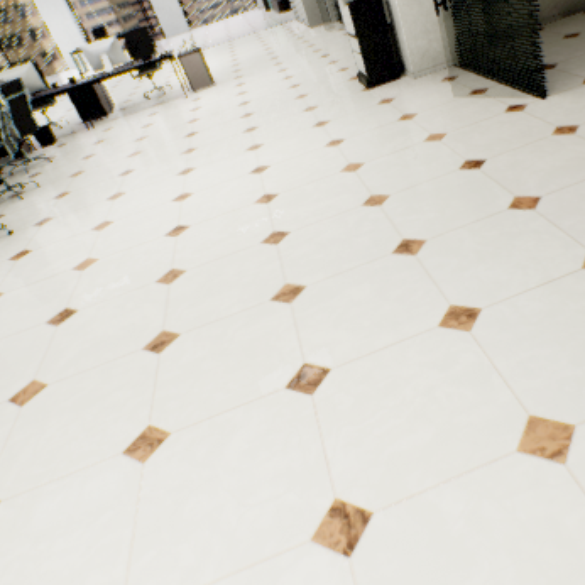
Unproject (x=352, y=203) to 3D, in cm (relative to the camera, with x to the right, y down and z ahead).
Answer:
(45, -65, 382)

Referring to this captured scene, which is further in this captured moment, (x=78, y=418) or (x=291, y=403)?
(x=78, y=418)

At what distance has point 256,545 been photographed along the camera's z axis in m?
1.96

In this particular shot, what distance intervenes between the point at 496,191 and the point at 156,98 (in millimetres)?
8452

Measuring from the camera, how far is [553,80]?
449cm

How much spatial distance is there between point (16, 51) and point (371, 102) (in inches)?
3587

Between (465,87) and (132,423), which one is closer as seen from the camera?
(132,423)

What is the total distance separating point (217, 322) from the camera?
10.4 feet

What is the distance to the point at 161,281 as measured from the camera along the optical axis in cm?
384

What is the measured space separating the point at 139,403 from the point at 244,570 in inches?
45.3

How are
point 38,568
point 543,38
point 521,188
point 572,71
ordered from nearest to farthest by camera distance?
point 38,568 → point 521,188 → point 572,71 → point 543,38

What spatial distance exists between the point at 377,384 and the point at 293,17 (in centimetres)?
1528

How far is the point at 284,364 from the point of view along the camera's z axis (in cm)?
266

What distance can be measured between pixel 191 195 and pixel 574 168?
10.9 ft

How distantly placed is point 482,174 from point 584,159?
2.15ft

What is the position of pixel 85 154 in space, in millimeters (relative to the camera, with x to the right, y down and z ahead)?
(-2870, -2002, 7978)

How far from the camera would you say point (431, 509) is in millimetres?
1803

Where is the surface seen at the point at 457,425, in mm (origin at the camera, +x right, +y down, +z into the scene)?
(624, 485, 2015)

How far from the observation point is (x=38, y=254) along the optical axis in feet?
16.8

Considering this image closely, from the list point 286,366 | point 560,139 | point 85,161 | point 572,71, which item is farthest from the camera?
point 85,161

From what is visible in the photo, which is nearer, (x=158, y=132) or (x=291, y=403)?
(x=291, y=403)

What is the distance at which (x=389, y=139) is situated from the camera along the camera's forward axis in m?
4.62

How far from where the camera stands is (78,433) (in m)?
2.82
